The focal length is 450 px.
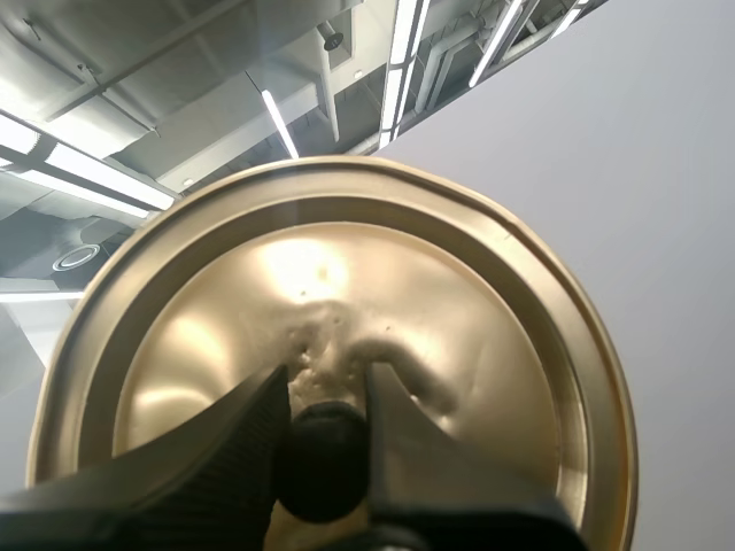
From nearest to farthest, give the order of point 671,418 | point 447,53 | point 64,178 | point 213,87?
point 671,418
point 64,178
point 213,87
point 447,53

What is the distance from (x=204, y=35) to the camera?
208.0 centimetres

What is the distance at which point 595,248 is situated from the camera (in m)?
0.417

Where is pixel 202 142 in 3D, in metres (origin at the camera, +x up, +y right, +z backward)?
(0.846, -1.112, -2.860)

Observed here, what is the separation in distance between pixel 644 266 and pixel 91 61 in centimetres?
231.3

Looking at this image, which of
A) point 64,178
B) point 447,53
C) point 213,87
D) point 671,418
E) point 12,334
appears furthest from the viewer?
point 447,53

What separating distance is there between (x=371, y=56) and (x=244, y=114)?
3.065ft

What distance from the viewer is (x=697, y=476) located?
15.25 inches

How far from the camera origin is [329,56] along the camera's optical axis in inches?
108.57

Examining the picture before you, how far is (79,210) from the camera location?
2.557 metres

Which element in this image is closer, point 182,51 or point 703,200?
point 703,200

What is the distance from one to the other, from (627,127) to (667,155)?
47mm

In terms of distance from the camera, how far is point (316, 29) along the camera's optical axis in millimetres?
2453

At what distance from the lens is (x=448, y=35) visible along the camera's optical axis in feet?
9.596

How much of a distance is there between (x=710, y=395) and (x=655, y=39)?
13.98 inches

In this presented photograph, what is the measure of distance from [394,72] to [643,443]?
6.525ft

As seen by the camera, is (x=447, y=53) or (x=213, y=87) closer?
(x=213, y=87)

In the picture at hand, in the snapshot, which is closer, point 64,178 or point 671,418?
point 671,418

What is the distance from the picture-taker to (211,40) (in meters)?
2.133

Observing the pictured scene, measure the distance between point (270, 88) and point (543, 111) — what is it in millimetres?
2604

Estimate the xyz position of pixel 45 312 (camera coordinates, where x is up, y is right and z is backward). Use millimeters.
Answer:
(-192, -1644, -2201)

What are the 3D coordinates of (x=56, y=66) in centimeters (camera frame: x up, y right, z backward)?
(88.3, -134.9, -187.2)

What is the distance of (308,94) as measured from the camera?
2968 mm
